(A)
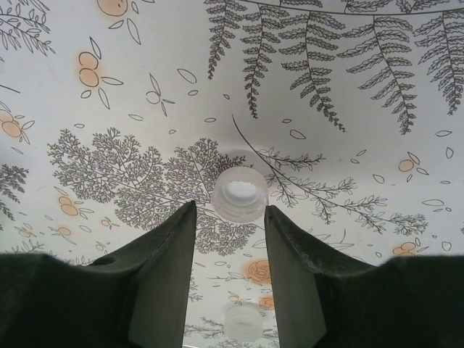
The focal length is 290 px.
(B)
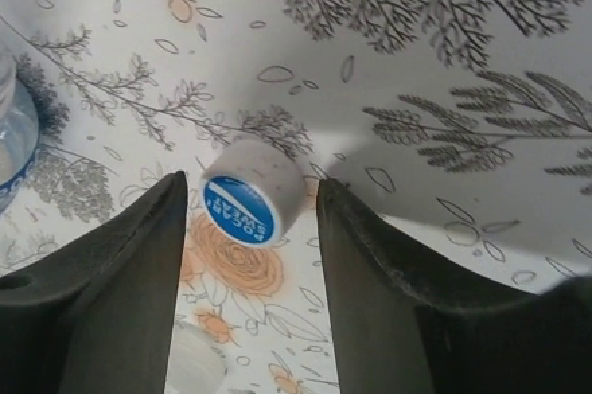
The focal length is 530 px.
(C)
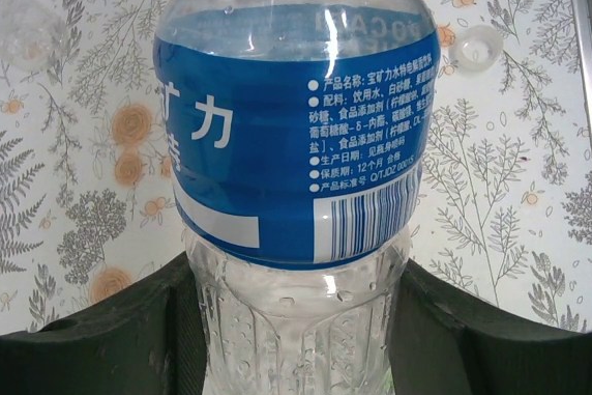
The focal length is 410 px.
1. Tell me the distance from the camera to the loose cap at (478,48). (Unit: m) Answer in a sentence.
The range from the camera to the loose cap at (478,48) is 0.322 m.
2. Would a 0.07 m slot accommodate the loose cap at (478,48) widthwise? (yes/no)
yes
